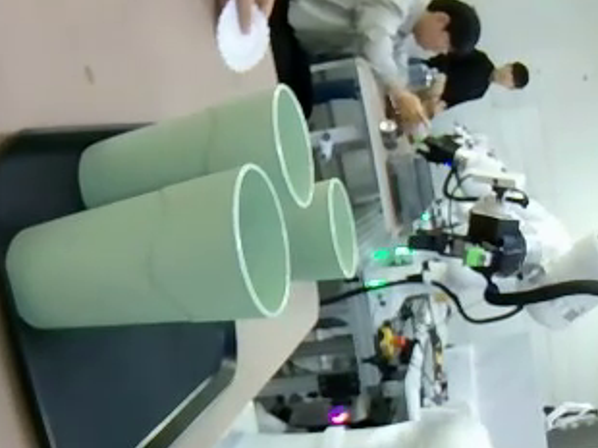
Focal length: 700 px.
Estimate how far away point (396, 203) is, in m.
2.38
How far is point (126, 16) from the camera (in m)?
0.61
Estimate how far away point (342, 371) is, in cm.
260.9
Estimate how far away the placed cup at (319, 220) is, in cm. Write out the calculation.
Real span ≈ 7.5 cm
Edges: (315, 189), (328, 279)
Span in the image = sqrt((328 - 315)^2 + (279 - 189)^2) = 91 px
Distance from the camera = focal length * real span / span in the image = 700 * 7.5 / 91 = 57.7 cm
